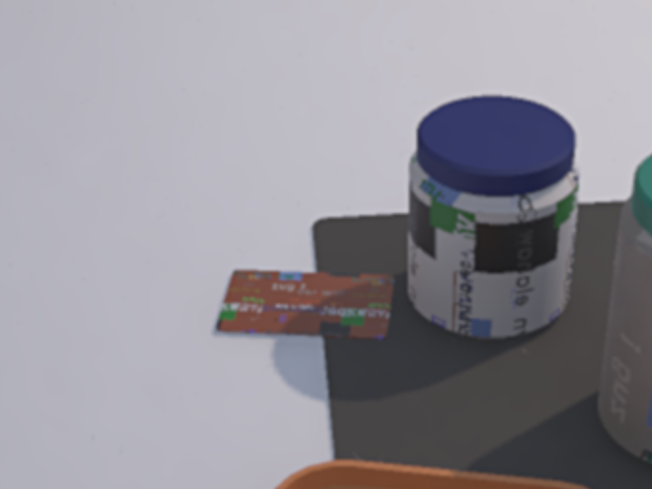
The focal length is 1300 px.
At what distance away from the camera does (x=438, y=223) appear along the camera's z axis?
2.002 ft

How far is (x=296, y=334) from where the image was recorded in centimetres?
64.9

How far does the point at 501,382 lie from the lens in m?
0.613

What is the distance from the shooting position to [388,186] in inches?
30.22

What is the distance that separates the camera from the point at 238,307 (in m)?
0.669

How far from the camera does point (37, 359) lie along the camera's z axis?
2.112 ft

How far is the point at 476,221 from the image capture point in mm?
598

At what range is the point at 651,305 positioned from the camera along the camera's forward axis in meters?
0.516
